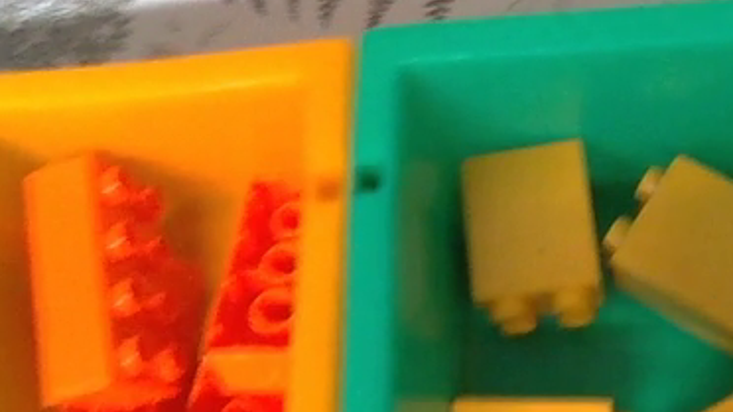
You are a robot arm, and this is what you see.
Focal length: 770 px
1. Can you estimate how wide the red-orange lego at (115, 296) actually is? Give it in centimeters.
4.6cm
2. I'd like the real length of the red-orange lego at (115, 296), please. Give it in centimeters.
6.7cm
